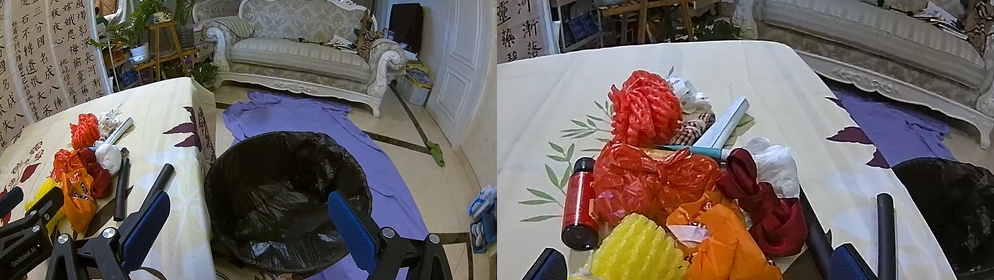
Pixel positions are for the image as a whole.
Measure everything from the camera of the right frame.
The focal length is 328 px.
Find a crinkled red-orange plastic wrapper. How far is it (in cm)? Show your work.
Location: (652, 179)
Edges: (594, 182), (704, 192)
Size in pixels = √((704 − 594)² + (192 − 182)²) = 110 px
True size ≈ 6.8 cm
Distance from the camera = focal length × true size ÷ size in pixels = 328 × 6.8 ÷ 110 = 20.3 cm
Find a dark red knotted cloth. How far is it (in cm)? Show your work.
Location: (765, 207)
Edges: (731, 152), (798, 252)
Size in pixels = √((798 − 731)² + (252 − 152)²) = 120 px
True size ≈ 6.9 cm
Distance from the camera = focal length × true size ÷ size in pixels = 328 × 6.9 ÷ 120 = 18.9 cm
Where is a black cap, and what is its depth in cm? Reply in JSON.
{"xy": [584, 165], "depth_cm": 22.6}
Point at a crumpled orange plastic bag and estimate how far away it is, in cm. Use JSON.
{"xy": [736, 277], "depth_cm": 13.8}
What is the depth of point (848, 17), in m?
1.41
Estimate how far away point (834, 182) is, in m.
0.24
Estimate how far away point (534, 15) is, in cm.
104.4
